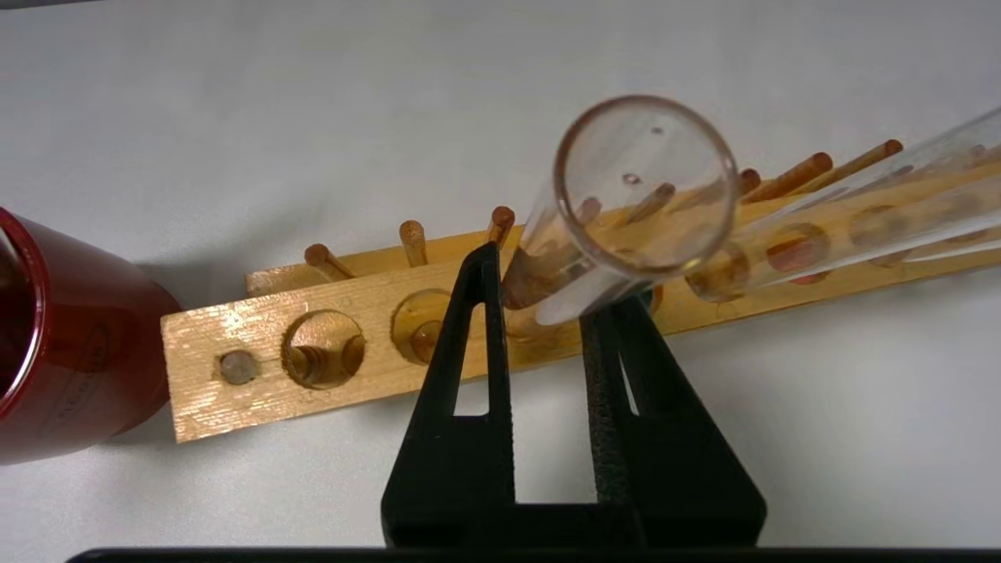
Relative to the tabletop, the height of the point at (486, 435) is 15 cm.
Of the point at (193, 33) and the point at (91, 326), the point at (193, 33) is lower.
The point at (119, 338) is 5 cm above the tabletop.
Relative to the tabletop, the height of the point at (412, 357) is 9 cm.
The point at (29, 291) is 9 cm above the tabletop.
